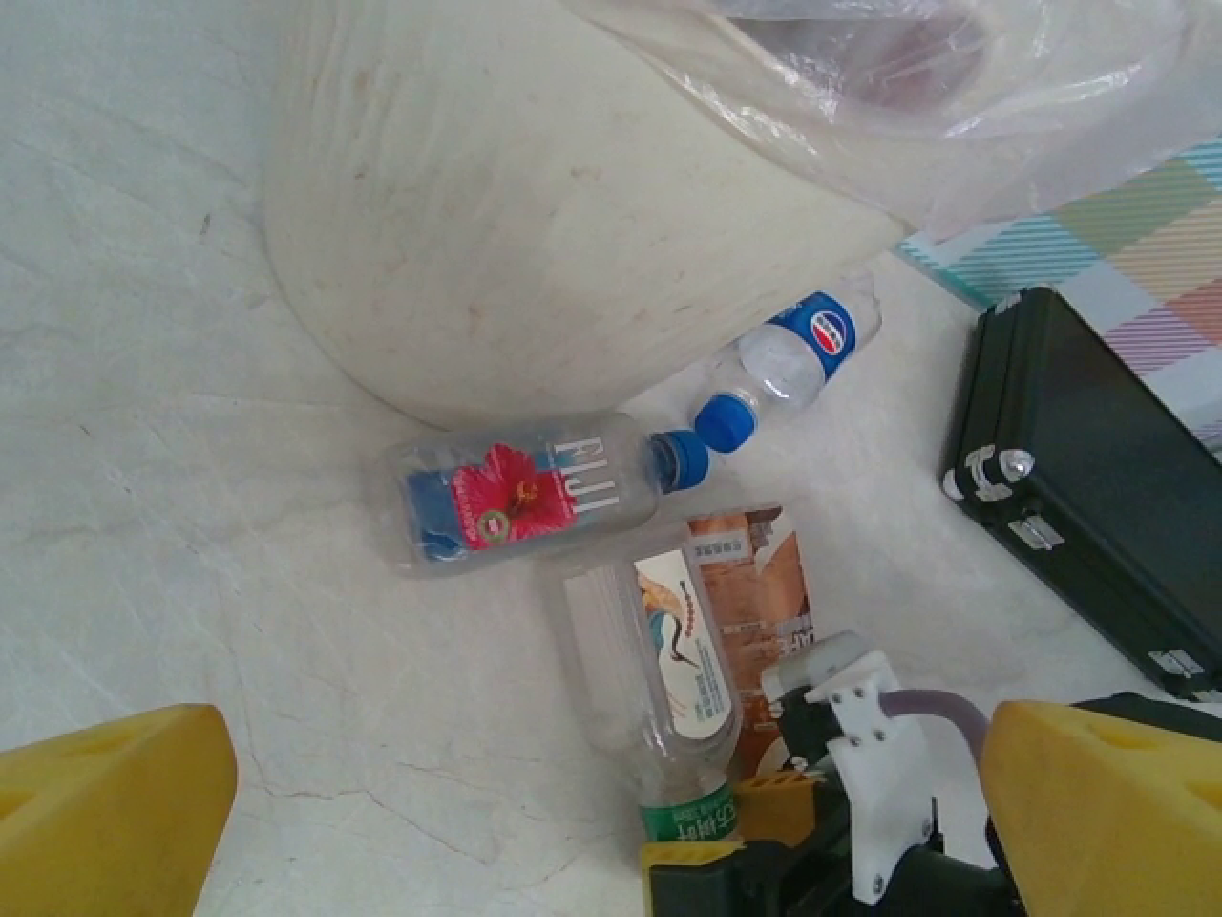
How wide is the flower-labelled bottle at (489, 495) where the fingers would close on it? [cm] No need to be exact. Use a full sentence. The physical width of the flower-labelled bottle at (489, 495) comes out to 5 centimeters.
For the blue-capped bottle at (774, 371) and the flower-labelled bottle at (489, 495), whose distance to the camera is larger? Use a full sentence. Given the blue-capped bottle at (774, 371) and the flower-labelled bottle at (489, 495), the farther one from the lens is the blue-capped bottle.
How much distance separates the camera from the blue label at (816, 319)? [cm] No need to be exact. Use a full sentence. Along the camera's viewing axis, the blue label at (816, 319) is 44 centimeters out.
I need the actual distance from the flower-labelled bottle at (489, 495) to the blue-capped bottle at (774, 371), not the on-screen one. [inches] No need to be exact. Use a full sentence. The 3D distance between the flower-labelled bottle at (489, 495) and the blue-capped bottle at (774, 371) comes to 8 inches.
